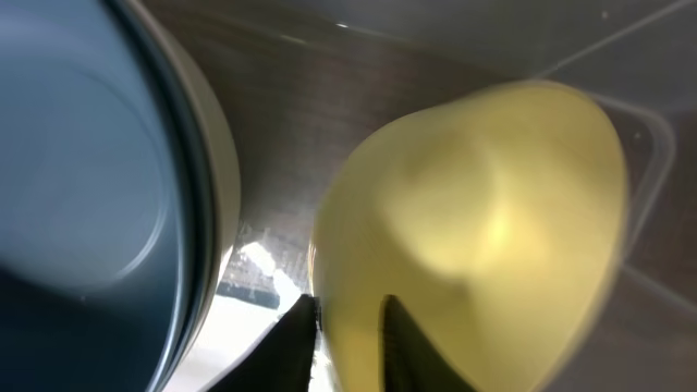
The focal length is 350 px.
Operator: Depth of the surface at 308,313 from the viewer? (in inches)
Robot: about 3.2 inches
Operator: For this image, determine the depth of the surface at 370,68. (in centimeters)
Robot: about 15.8 centimeters
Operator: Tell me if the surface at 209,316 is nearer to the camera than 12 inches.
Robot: yes
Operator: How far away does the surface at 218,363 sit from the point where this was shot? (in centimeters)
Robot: about 18.8 centimeters
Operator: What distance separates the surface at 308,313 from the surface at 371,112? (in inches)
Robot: about 4.1 inches
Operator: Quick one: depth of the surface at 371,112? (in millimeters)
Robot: about 161 millimeters
